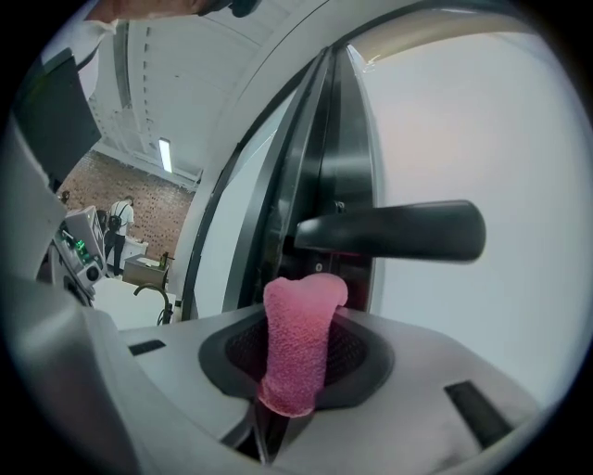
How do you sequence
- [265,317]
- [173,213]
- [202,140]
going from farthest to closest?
[173,213] > [202,140] > [265,317]

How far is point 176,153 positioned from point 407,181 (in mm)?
3526

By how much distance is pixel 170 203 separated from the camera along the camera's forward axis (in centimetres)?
249.8

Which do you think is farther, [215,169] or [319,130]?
[215,169]

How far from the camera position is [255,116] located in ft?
4.25

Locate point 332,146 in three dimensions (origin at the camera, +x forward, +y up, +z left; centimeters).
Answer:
(17.9, 12.4, -5.0)

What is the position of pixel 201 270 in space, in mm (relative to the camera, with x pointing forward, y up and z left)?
(1084, -342, 857)

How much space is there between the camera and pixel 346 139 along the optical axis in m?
0.17

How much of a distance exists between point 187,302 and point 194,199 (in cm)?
163.8

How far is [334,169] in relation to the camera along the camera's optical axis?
0.16 metres

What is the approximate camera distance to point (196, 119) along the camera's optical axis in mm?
1385

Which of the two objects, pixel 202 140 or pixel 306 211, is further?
pixel 202 140

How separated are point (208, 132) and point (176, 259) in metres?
2.00

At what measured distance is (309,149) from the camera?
0.17m

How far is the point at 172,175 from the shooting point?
2.41 meters

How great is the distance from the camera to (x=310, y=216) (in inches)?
6.09

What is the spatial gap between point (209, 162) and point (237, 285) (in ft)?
9.60

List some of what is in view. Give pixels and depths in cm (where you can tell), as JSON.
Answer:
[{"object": "person", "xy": [119, 218]}, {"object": "handle", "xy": [397, 232]}, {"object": "cloth", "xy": [297, 343], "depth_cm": 7.6}]
